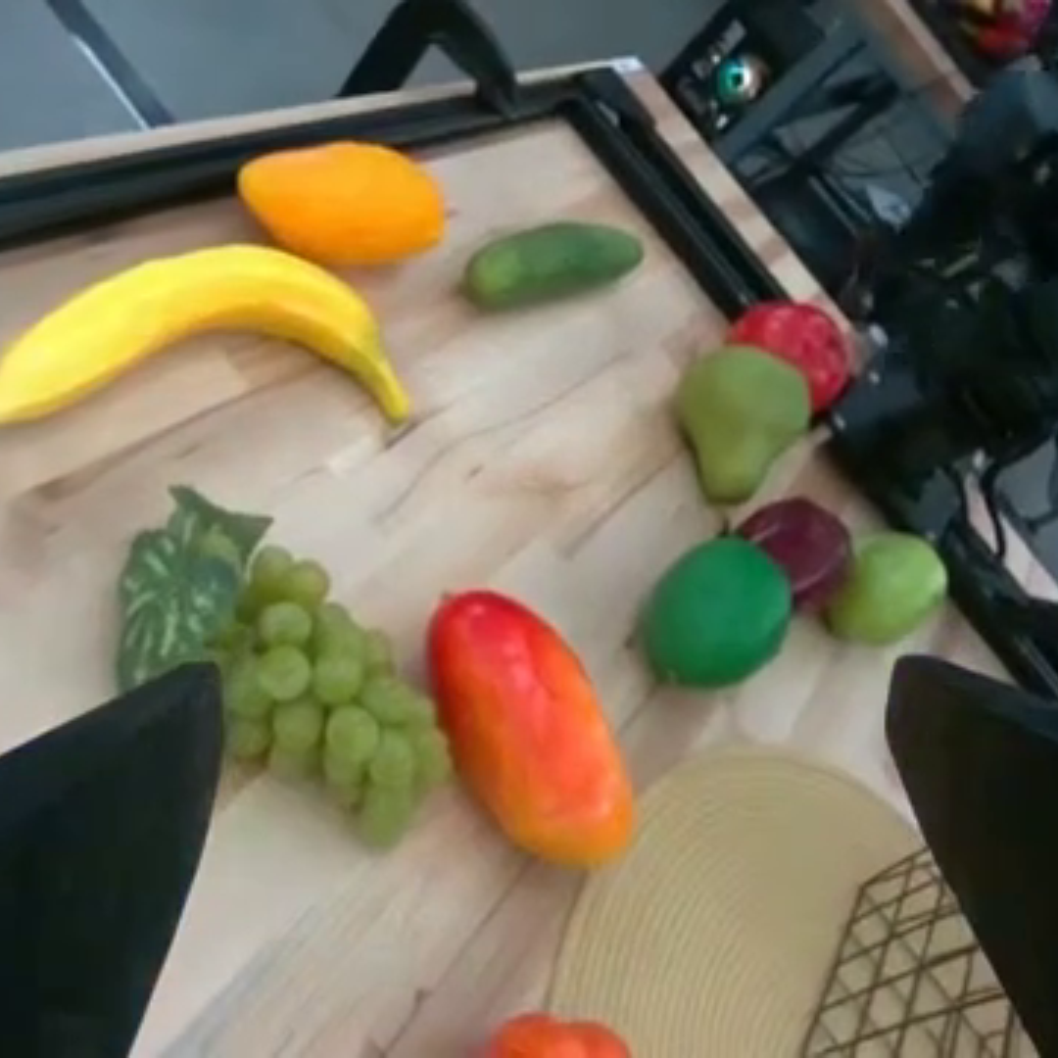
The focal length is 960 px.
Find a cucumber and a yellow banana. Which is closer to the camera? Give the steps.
Cucumber: at (551, 263), depth ≈ 55.6 cm
Yellow banana: at (230, 289), depth ≈ 39.9 cm
Compare the depths: 39.9 < 55.6
Closer: yellow banana
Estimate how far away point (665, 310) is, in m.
0.68
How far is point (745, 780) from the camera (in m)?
0.49
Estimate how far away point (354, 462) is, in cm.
43.9
